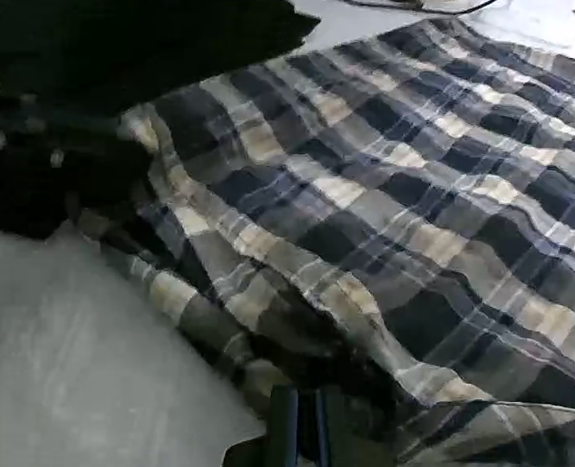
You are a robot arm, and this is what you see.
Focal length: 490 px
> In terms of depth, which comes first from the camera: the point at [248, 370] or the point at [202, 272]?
the point at [248, 370]
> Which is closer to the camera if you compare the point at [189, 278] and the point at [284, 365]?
the point at [284, 365]
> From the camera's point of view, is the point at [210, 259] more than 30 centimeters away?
no
